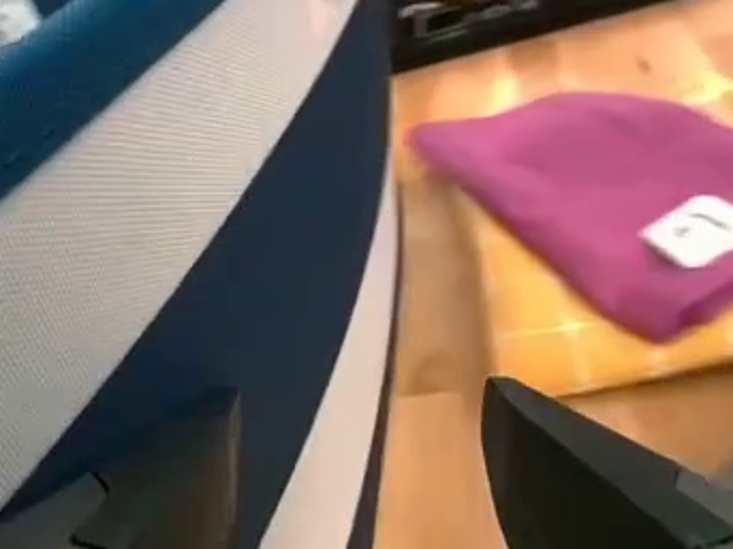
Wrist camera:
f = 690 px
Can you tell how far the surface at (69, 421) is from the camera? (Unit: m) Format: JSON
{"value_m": 0.079}
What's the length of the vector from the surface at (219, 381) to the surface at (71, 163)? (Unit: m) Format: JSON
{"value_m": 0.044}
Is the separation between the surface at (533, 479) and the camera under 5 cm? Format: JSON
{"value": false}
